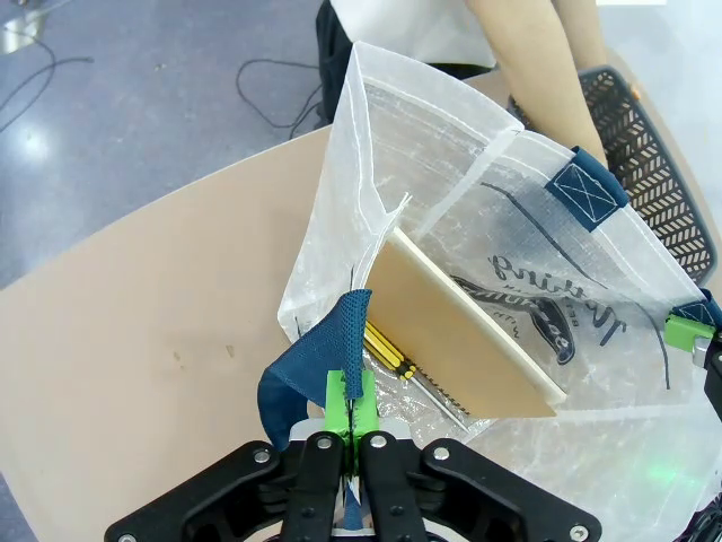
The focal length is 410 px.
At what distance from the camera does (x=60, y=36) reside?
135.7 centimetres

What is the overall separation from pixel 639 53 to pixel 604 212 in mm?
1356

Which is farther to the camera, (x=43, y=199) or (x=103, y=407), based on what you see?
(x=43, y=199)

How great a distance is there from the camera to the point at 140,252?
1.375ft

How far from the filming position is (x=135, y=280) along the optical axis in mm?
412

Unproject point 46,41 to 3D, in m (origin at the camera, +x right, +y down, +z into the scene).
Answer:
(-1.499, -1.169, 1.343)

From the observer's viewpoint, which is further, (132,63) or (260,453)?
(132,63)

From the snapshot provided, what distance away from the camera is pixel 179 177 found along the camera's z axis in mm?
1299

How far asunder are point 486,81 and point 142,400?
2.011 ft

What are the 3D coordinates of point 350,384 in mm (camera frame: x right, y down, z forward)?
(-1, 35, 133)

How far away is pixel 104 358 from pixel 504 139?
435mm

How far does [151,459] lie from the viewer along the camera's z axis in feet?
1.237

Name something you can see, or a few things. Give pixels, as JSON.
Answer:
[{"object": "dark blue strap handle", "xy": [340, 340]}, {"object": "tan flat notebook", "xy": [463, 328]}]

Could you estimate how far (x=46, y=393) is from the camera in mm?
370

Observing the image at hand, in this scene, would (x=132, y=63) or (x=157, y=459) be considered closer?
(x=157, y=459)

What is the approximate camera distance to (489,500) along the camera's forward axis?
8.4cm

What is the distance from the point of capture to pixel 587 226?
210 millimetres

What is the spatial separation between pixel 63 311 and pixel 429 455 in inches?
18.15
